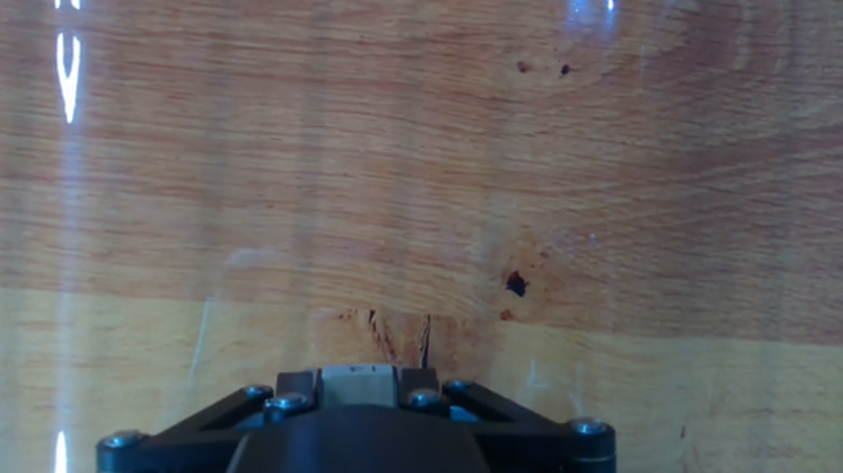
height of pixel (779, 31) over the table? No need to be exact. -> 0 in.
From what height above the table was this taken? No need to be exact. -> 12 in.
